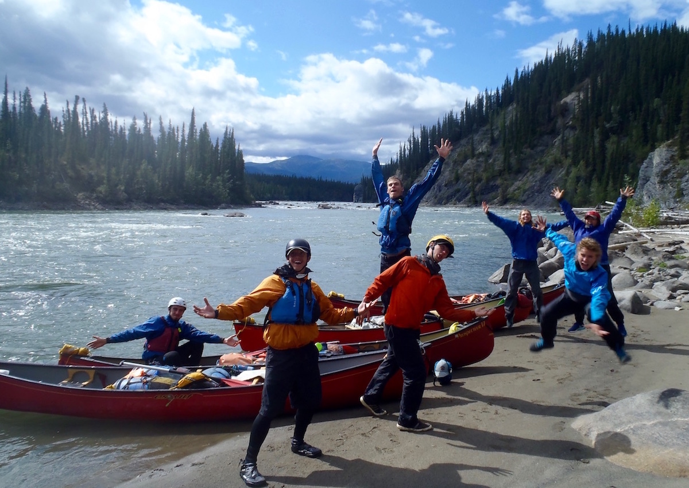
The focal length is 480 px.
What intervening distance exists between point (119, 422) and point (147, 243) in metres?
26.0

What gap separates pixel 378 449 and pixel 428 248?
206 cm

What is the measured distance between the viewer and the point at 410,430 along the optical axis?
199 inches

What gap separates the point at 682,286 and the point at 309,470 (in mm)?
11294

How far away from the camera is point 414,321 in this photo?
4711mm

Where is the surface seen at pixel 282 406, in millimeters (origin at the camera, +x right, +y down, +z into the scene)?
(-550, 1445, 4270)

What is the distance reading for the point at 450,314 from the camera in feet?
15.9

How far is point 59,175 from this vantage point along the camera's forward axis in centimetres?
7775

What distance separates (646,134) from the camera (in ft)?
234

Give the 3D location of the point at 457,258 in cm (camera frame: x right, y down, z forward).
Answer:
(574, 72, 2438)

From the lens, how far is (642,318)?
9.63 metres

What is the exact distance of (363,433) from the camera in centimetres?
521

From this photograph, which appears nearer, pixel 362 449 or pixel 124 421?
pixel 362 449

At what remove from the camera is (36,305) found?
15141mm

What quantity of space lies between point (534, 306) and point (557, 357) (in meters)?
1.70

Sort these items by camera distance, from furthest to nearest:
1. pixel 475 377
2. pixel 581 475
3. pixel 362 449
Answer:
pixel 475 377 → pixel 362 449 → pixel 581 475

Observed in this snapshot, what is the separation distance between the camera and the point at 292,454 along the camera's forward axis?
190 inches

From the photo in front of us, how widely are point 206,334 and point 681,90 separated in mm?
78851

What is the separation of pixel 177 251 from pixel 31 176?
59.9 metres

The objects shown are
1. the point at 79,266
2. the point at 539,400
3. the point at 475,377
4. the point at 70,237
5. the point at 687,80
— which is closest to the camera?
the point at 539,400

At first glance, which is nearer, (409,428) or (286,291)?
(286,291)

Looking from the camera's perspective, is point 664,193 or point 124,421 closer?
point 124,421

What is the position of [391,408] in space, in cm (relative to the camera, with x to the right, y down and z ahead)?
(59, 205, 596)
